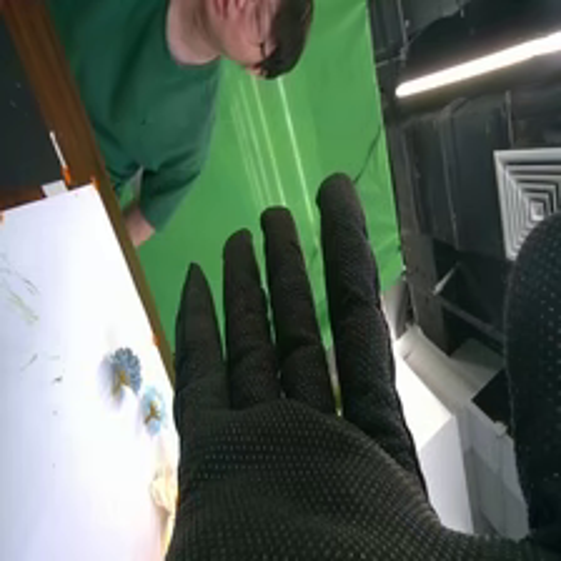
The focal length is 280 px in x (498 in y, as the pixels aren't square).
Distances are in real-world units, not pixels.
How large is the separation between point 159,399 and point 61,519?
6.58 inches

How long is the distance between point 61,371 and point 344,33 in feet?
3.831

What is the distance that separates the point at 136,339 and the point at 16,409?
0.550ft

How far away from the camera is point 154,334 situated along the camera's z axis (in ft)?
1.300

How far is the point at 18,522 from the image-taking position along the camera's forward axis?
0.164 meters

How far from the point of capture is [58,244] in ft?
0.860

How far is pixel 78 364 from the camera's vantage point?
0.797 ft

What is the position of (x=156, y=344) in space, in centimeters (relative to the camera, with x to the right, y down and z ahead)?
(-17.8, 5.2, 39.6)

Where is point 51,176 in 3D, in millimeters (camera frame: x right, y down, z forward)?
(-231, -57, 279)

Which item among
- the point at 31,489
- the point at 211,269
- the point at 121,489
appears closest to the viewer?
the point at 31,489

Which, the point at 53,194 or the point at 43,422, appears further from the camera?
the point at 53,194

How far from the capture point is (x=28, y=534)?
0.548 ft

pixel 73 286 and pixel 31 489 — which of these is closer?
pixel 31 489

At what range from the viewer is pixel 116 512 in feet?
0.773

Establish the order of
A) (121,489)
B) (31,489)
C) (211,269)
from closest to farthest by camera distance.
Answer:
1. (31,489)
2. (121,489)
3. (211,269)

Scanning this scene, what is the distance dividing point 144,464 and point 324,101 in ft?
3.423

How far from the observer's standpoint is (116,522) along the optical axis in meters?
0.232

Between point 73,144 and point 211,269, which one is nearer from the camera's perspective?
point 73,144

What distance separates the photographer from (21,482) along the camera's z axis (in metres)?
0.171

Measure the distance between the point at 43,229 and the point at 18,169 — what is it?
0.033 meters

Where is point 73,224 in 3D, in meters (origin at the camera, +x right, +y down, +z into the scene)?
(-0.219, -0.032, 0.293)

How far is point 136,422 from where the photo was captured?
0.980ft

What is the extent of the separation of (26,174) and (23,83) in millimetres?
73
